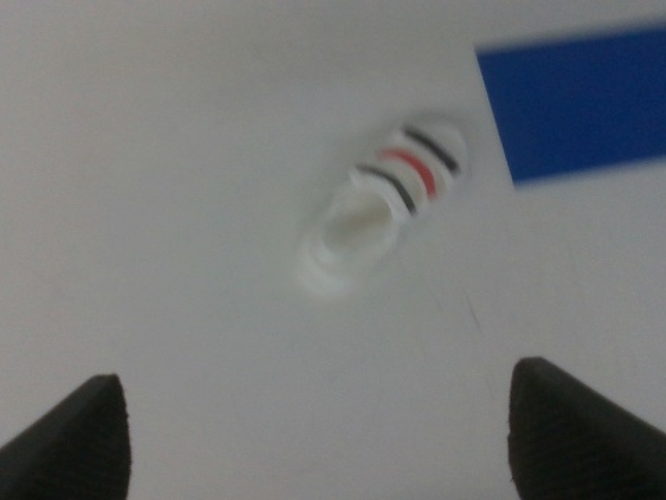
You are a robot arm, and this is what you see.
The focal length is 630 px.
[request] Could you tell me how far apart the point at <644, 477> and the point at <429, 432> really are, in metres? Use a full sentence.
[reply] The distance separating the point at <644, 477> and the point at <429, 432> is roughly 0.275m.
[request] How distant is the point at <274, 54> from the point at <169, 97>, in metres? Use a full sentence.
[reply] The actual distance between the point at <169, 97> and the point at <274, 54> is close to 0.073m.
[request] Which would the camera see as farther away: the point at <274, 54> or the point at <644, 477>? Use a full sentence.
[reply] Depth comparison of the point at <274, 54> and the point at <644, 477>: the farther is the point at <274, 54>.
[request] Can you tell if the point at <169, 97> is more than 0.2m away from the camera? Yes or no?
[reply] Yes.
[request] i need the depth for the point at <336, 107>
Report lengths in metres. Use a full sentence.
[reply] As far as I can tell, the point at <336, 107> is 0.399m from the camera.
